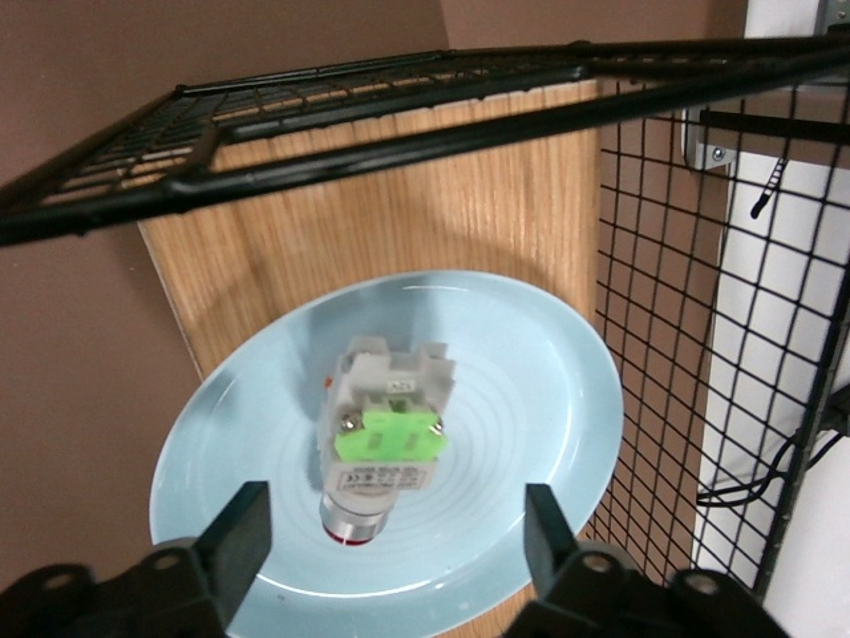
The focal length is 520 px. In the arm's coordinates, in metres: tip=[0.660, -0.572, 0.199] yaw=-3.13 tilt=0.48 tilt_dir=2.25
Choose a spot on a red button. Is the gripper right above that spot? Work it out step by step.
Red button: at (387, 432)
Spot straight below the gripper: (385, 486)
Error right in the picture ≈ 0.001 m
Error up in the picture ≈ 0.024 m
Picture right, in the arm's axes = (cos(yaw), sin(yaw)) = (cos(-3.13), sin(-3.13)) = (-1.000, -0.012)
Picture up, in the arm's axes = (-sin(yaw), cos(yaw)) = (0.012, -1.000)
Move = error right × picture right + error up × picture up = 0.001 × (-1.000, -0.012) + 0.024 × (0.012, -1.000) = (-0.001, -0.024) m
New position = tip + move = (0.660, -0.572) + (-0.001, -0.024) = (0.659, -0.596) m
Distance to move = √((-0.001)² + (-0.024)²) = 0.024 m
Lined up (within 0.02 m)? 0.024 ≥ 0.02, so no
